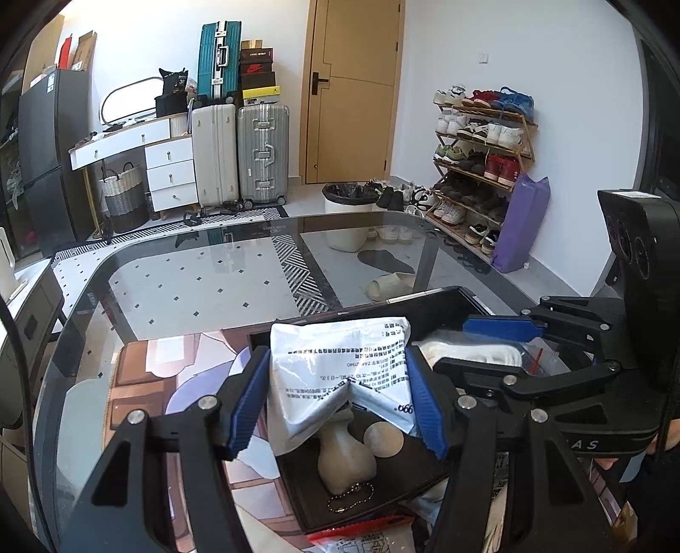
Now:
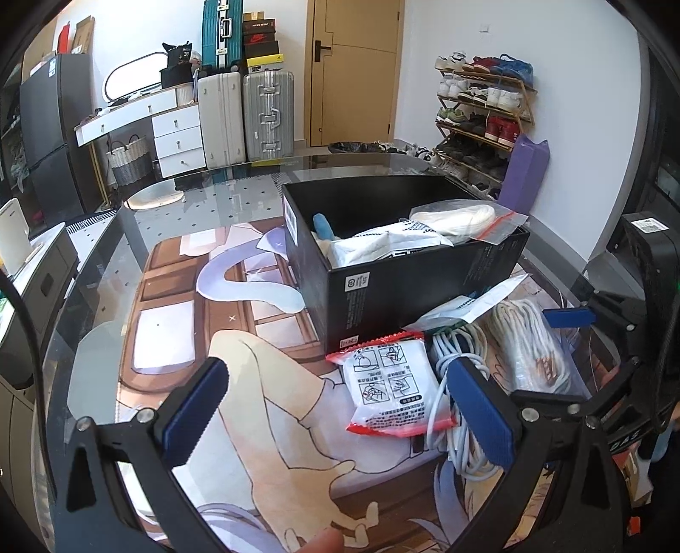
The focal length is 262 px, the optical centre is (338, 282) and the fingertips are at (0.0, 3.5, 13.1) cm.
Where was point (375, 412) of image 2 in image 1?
out of view
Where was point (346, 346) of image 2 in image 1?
[327, 535]
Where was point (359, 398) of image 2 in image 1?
out of view
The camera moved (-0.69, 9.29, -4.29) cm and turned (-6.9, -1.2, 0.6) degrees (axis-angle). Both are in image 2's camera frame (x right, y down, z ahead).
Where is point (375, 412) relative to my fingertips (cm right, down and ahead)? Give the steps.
In image 1: out of view, so can't triangulate
Depth by eye ≈ 12.1 cm
Right of the camera ≈ 1.9 cm
Down from the camera ≈ 6.6 cm
Offset = (right, down, depth) - fingertips = (1.9, 6.6, 12.1) - (0.0, 3.5, 13.1) = (1.9, 3.1, -1.0) cm
Between the fingers? no
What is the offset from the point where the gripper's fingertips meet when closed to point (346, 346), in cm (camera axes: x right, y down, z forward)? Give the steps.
In image 1: (327, 535)
Lens distortion: too large to triangulate
Depth by eye ≈ 16.8 cm
Right of the camera = (x - centre x) × depth / focal length = (346 - 338) × 16.8 / 262 = 0.5 cm
Down from the camera = (y - centre y) × depth / focal length = (346 - 282) × 16.8 / 262 = 4.1 cm
Offset = (right, down, depth) - fingertips = (0.5, 4.1, 16.8) - (0.0, 3.5, 13.1) = (0.5, 0.6, 3.7) cm
Between the fingers? no
